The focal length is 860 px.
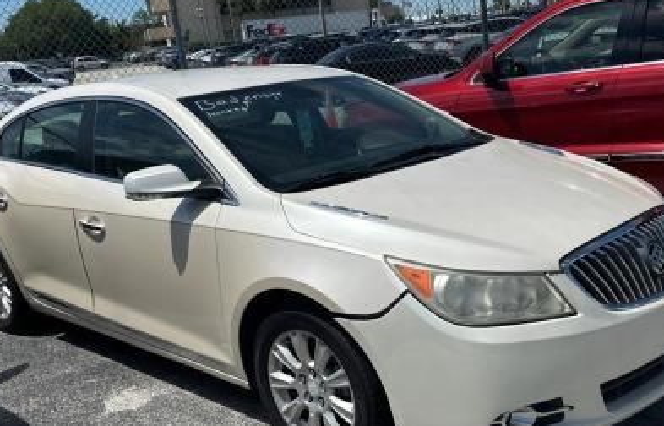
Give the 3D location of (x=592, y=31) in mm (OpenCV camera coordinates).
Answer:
(1756, -1227, 5695)

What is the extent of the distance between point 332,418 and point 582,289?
1.09 meters

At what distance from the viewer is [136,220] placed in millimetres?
3997

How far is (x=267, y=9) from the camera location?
14624 millimetres

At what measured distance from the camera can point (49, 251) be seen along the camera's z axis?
4.70 m

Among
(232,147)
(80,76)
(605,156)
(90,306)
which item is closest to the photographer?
(232,147)

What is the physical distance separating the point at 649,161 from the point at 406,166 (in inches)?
90.6

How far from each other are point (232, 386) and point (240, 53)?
2047 cm

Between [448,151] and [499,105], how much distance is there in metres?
2.10

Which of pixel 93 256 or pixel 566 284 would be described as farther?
pixel 93 256

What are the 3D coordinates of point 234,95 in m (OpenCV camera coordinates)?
(-0.47, -0.57, 4.19)

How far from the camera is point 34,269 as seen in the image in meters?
4.90

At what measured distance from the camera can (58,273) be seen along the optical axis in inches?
185

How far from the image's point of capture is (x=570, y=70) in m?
5.77

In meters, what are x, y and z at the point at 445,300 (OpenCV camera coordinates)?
(0.39, 0.30, 2.90)

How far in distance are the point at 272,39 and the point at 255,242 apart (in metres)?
12.8

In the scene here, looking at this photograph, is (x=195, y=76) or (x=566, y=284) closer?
(x=566, y=284)

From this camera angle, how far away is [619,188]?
3.65 m

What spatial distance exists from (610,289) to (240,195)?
1532 mm

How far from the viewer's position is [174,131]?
3979 mm

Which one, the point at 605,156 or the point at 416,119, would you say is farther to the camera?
the point at 605,156

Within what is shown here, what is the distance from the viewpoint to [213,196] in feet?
12.0

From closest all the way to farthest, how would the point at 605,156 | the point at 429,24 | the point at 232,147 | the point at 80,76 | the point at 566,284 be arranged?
1. the point at 566,284
2. the point at 232,147
3. the point at 605,156
4. the point at 80,76
5. the point at 429,24
